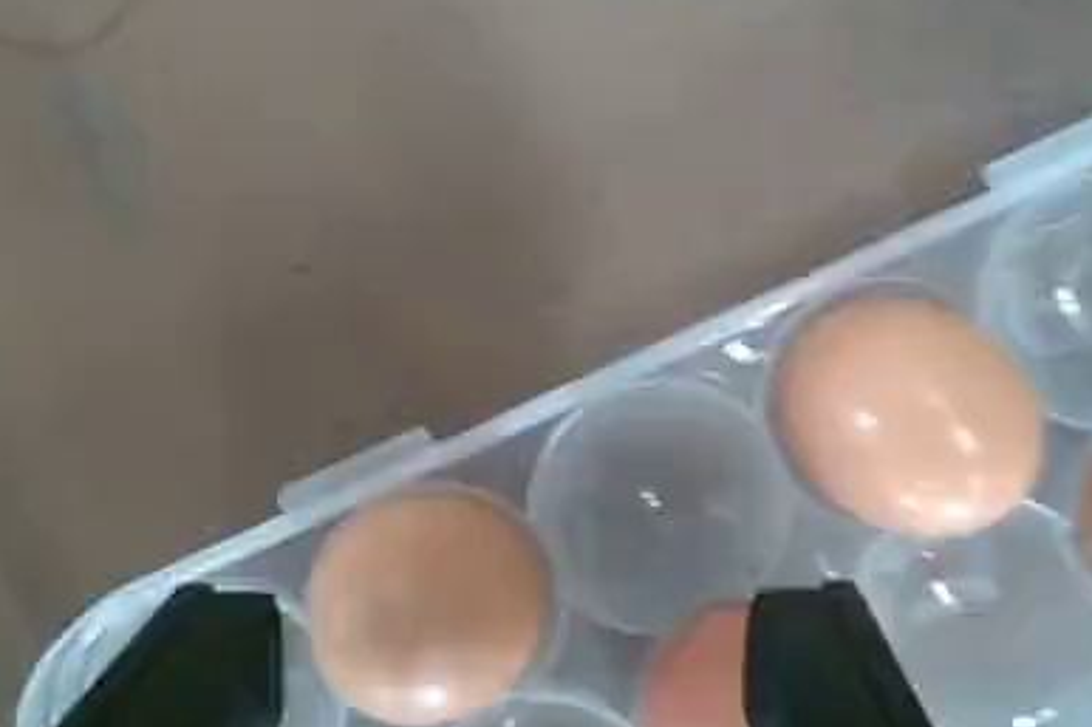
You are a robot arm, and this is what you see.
> I'd like to know the width of the brown egg seen at (428, 592).
a. 2.3 centimetres
b. 4.3 centimetres
b.
> How far into the scene is the brown egg seen at (428, 592), counting from the camera?
a. 19.1 centimetres
b. 12.7 centimetres
a.
